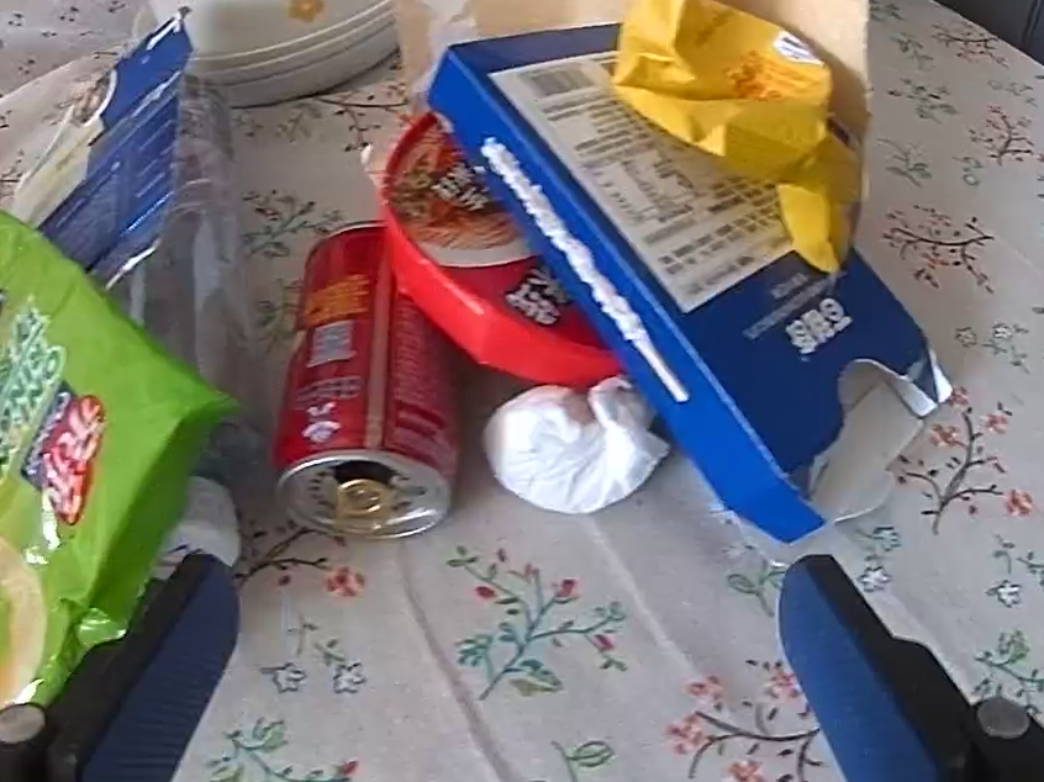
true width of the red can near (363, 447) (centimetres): 4.6
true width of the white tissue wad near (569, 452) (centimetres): 4.6
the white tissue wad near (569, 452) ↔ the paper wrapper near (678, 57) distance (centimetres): 11.9
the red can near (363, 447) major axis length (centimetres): 9.4
